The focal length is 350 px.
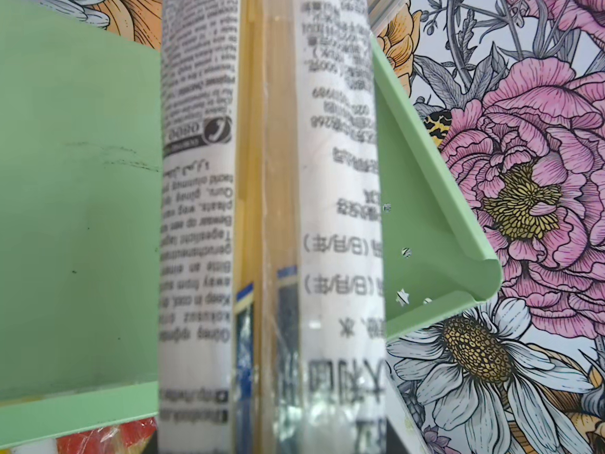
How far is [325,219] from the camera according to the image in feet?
0.213

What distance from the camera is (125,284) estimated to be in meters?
0.148

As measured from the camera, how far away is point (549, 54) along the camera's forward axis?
0.471m

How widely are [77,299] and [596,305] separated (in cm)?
58.7

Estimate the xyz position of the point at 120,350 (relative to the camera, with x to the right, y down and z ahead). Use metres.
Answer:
(-0.071, 0.045, 0.135)

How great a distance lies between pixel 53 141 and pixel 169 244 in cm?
13.6

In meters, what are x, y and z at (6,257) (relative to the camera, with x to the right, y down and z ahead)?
(-0.112, 0.011, 0.124)

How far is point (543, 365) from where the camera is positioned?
540 mm

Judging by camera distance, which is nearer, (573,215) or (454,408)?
(573,215)

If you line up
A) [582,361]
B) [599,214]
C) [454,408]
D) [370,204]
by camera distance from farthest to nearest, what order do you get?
1. [454,408]
2. [582,361]
3. [599,214]
4. [370,204]

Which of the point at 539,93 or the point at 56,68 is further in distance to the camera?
the point at 539,93

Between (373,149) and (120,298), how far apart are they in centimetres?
12.2

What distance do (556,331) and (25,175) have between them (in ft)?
2.037

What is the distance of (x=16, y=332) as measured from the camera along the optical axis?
0.385 ft

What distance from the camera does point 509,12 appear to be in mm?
489

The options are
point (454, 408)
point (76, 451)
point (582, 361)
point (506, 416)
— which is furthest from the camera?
point (454, 408)

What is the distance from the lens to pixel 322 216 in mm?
65

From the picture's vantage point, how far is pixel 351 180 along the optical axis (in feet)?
0.229

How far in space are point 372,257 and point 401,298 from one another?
0.545ft

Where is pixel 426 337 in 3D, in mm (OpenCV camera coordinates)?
(214, 178, 651)

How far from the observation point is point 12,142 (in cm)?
14.3

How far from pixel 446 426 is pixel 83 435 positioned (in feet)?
1.888

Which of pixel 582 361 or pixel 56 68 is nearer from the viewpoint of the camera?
pixel 56 68
